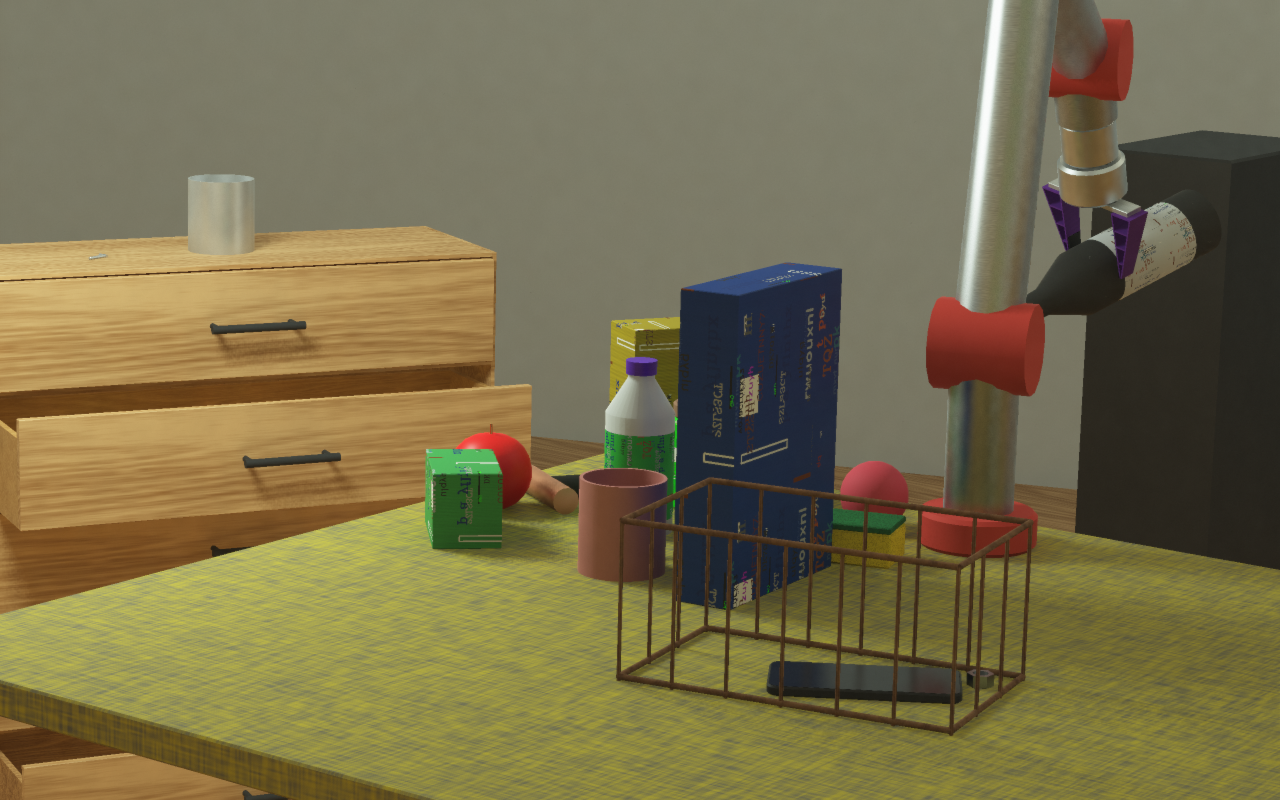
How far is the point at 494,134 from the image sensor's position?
21.233ft

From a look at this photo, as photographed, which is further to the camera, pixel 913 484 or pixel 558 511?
pixel 913 484

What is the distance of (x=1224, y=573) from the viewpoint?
2819 mm

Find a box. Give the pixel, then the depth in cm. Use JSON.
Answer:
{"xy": [463, 499], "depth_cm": 283.0}

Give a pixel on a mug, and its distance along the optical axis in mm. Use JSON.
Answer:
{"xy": [602, 523], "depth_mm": 2730}

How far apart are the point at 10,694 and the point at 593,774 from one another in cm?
49.9

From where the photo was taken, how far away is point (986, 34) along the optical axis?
2.880 meters

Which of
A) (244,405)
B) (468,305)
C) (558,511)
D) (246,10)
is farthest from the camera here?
(246,10)

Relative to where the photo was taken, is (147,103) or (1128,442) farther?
(147,103)

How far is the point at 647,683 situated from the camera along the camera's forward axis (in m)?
2.419

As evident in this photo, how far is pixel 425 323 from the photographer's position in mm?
4103

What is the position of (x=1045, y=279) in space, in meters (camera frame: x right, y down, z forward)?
(0.445, -0.132, 3.331)

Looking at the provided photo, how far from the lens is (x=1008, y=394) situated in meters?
2.850

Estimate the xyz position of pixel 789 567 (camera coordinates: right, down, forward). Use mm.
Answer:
(135, 151, 2736)

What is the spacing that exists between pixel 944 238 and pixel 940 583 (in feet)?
11.424

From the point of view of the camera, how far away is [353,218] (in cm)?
661.6

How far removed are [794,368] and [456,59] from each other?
387.3 centimetres

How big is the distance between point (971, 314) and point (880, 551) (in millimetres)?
240

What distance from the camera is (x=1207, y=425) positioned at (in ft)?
14.133
